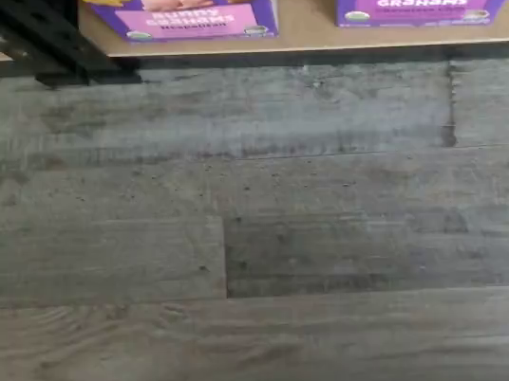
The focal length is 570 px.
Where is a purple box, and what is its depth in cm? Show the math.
Position in the image: (359, 8)
Edge pixels: (337, 9), (499, 9)
Size in the image = 499 - 337 = 162 px
Actual size ≈ 13.7 cm
Distance = focal length × actual size / size in the image = 570 × 13.7 / 162 = 48.2 cm
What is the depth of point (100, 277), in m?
0.595
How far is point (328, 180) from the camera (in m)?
0.589
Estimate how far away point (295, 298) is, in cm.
58.4
